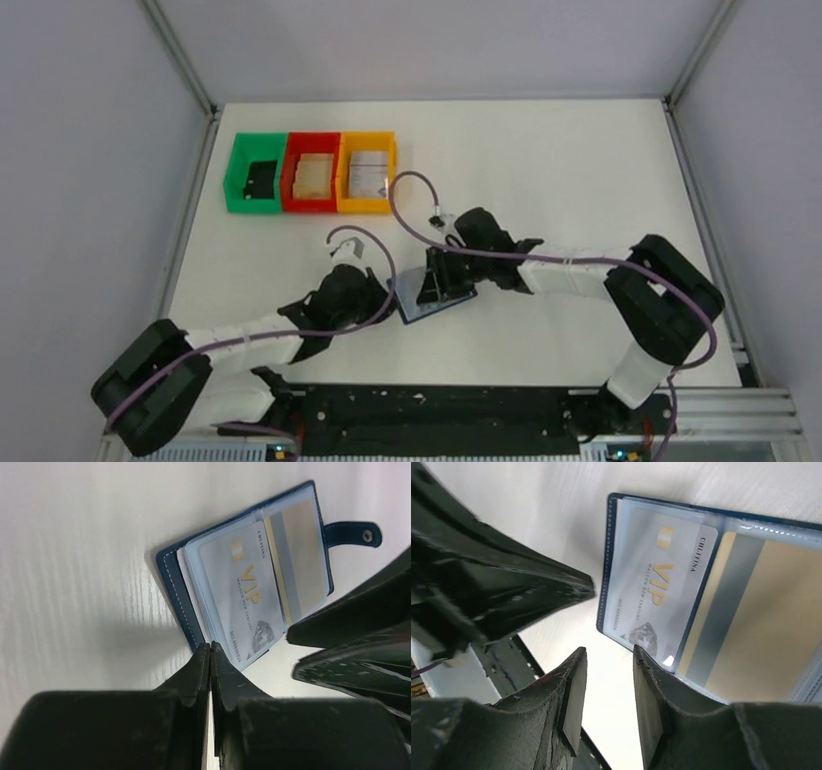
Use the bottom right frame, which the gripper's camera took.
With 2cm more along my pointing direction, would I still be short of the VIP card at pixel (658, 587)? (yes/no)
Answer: Yes.
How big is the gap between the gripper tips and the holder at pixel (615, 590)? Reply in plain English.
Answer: About 5.5cm from the holder at pixel (615, 590).
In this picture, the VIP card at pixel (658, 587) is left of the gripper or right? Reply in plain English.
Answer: From what I can see, right.
